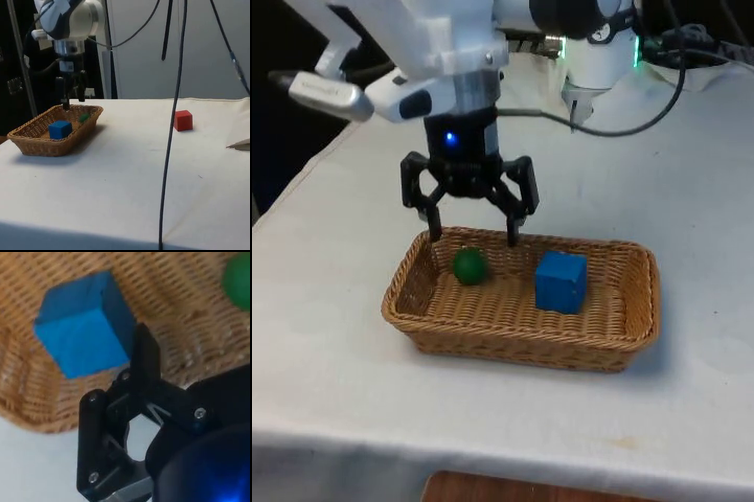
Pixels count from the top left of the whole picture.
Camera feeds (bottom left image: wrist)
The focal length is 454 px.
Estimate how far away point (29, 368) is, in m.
0.377
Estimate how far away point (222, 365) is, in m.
0.315
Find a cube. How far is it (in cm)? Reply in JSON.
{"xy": [84, 324], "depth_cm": 29.1}
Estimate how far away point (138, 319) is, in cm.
35.2
